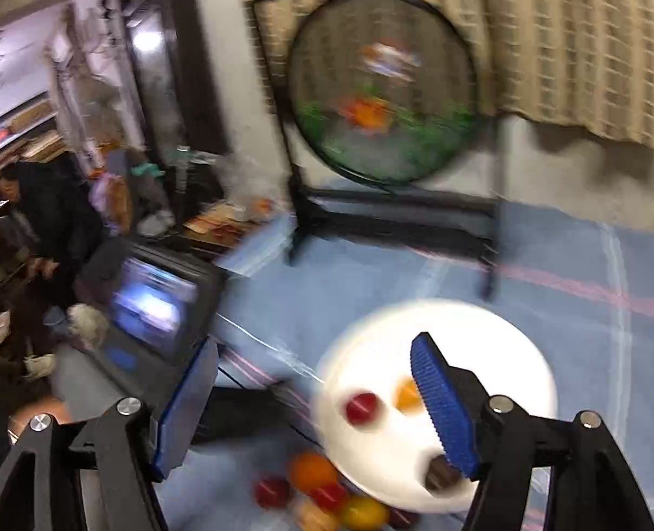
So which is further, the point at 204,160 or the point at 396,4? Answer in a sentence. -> The point at 204,160 is further.
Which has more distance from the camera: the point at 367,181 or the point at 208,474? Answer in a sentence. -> The point at 367,181 is further away.
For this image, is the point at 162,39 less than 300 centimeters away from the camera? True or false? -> true
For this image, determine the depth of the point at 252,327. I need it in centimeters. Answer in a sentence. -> That's 47.6 centimeters.
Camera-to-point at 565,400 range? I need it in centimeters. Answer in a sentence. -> The camera is 27.9 centimeters from the point at 565,400.
